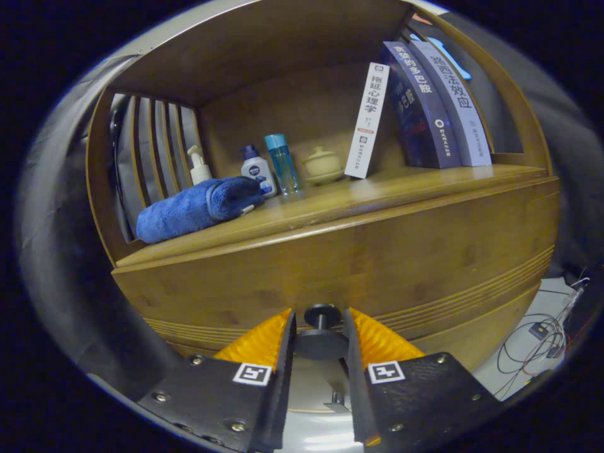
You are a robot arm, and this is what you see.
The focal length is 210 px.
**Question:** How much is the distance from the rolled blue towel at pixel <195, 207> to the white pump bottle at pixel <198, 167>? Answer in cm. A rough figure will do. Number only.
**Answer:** 25

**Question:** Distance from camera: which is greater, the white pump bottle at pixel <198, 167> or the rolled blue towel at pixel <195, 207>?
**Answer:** white pump bottle

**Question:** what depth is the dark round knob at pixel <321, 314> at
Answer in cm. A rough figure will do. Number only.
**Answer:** 14

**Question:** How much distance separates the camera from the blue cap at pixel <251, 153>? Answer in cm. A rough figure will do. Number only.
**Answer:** 41

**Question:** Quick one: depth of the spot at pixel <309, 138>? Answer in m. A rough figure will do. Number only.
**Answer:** 0.45

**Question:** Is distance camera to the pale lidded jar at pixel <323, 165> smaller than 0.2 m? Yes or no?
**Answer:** No.

